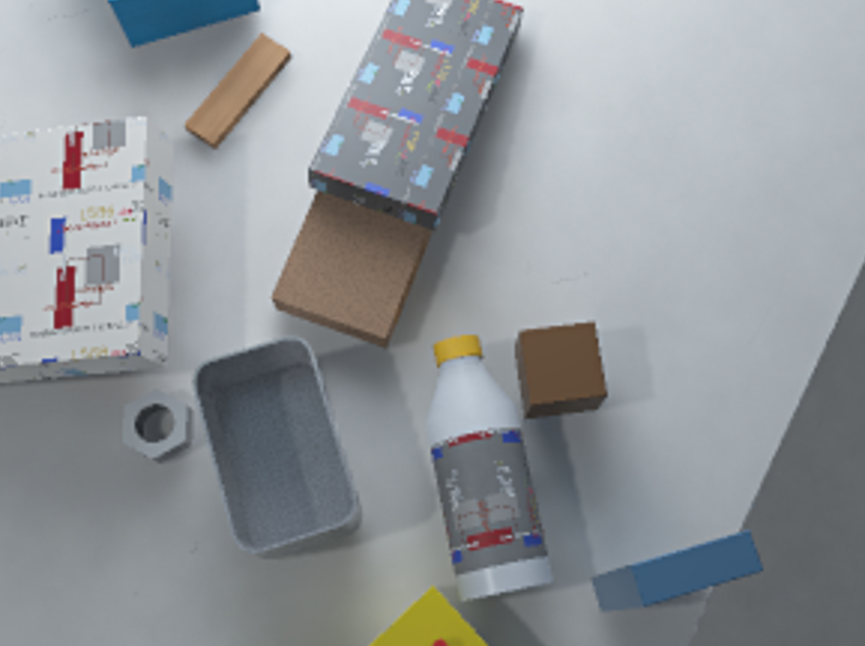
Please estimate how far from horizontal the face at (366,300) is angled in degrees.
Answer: 0 degrees
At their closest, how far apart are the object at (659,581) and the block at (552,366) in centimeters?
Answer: 10.0 centimeters
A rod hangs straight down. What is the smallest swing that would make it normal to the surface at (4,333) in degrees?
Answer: 13 degrees
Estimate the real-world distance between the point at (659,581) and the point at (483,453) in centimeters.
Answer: 14.6 centimeters
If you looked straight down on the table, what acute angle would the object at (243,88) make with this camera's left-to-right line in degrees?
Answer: 55 degrees
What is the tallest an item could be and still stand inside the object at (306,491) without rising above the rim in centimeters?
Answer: 6.3 centimeters
